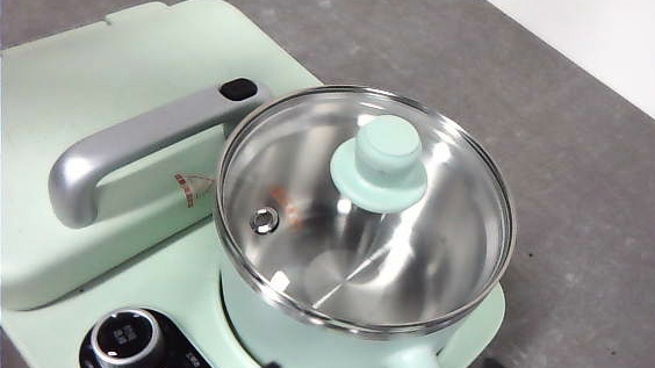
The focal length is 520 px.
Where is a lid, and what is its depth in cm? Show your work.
Pixel: (361, 202)
Opposite edges: (217, 175), (512, 247)
Size in pixels = sqrt((512 - 217)^2 + (247 - 175)^2) = 304 px
True size ≈ 15.5 cm
Depth = focal length * true size / size in pixels = 520 * 15.5 / 304 = 26.5 cm
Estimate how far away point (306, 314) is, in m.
0.233
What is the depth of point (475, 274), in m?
0.285
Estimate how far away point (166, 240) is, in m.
0.332
